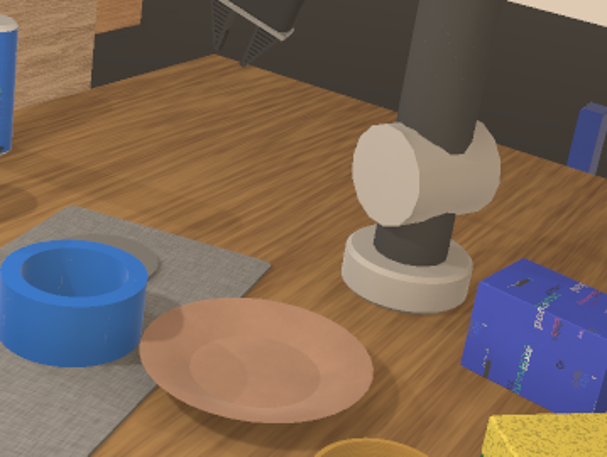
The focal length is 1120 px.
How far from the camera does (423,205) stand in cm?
90.4

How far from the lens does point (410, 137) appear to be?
0.897m

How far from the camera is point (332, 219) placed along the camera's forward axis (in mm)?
1102

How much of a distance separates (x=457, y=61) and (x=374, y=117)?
535mm

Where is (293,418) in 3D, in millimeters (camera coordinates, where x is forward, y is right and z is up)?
(749, -6, -125)

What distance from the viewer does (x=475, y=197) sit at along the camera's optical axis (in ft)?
3.080

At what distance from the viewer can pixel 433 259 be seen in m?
0.953

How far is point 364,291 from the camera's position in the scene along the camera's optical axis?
0.951 metres

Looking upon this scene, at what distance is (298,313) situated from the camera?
0.881m

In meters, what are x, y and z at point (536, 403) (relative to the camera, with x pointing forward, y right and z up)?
(0.843, 0.175, -0.131)

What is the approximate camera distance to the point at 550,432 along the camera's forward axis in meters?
0.744

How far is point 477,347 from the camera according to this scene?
86.5 cm

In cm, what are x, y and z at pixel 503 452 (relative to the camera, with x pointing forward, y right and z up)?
(73.2, 13.0, -14.5)
